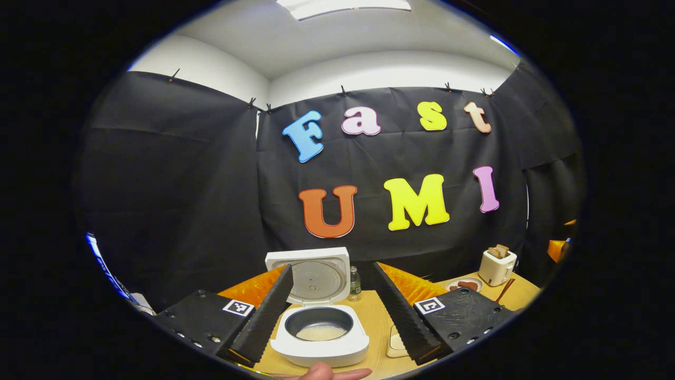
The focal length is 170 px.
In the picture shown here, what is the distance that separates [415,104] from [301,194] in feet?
3.076

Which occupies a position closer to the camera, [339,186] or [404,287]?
[404,287]

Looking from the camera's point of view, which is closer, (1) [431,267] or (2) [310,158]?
(1) [431,267]

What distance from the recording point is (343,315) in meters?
0.356

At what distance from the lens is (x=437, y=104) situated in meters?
0.803

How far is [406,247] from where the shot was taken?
0.725 m

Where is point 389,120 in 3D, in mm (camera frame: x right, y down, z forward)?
(316, -472, 873)

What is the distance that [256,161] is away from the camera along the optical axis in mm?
915

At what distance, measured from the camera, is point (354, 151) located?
0.890m

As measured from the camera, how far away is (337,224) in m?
0.832

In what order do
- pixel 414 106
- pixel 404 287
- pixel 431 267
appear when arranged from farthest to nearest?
pixel 414 106, pixel 431 267, pixel 404 287

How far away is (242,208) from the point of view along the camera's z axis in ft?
2.548

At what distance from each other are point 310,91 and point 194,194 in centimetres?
120.4

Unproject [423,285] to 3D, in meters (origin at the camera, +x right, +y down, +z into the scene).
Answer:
(0.063, 0.077, 0.092)

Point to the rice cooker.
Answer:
(319, 330)

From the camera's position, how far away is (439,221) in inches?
27.85

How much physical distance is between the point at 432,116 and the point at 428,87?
12.26 inches

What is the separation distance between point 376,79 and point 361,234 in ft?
4.056
